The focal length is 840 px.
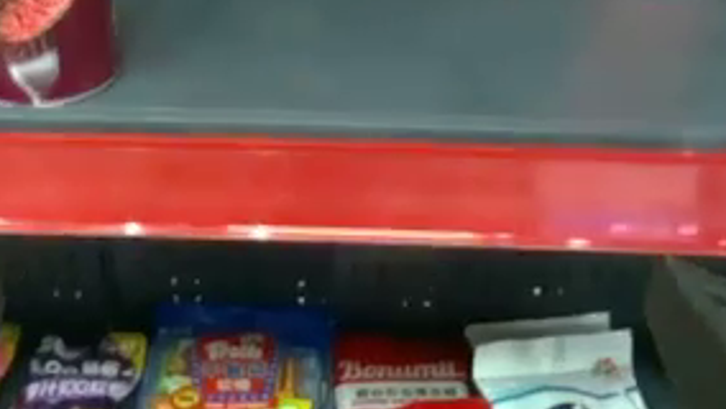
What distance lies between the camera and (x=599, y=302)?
0.81 metres

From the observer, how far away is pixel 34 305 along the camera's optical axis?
30.67 inches

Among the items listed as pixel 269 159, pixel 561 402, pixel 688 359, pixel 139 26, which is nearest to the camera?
pixel 688 359

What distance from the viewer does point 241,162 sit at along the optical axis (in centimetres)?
33.2

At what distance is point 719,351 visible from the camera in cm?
11.1

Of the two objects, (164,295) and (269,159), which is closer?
(269,159)

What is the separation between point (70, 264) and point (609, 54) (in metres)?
0.54

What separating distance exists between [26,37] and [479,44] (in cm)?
20.0

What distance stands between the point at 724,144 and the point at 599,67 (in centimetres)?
6.7

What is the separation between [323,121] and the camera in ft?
1.12

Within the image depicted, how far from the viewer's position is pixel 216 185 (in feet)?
1.09

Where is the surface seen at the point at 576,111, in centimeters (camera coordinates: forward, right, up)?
(35.6, 8.5, 3.6)

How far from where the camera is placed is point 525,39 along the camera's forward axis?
41.0 cm

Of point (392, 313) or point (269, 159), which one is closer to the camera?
point (269, 159)

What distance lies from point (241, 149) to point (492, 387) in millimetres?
445

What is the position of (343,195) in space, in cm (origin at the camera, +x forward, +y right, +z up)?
(33.8, -0.8, 0.3)

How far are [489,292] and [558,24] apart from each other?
415 mm

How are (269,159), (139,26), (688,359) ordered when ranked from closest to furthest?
(688,359)
(269,159)
(139,26)

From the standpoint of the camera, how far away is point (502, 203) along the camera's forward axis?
343mm

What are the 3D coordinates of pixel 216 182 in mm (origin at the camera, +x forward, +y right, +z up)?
(333, -59, 8)

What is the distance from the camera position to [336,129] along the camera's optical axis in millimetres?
338

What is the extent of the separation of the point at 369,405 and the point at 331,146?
1.379ft

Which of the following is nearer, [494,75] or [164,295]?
[494,75]
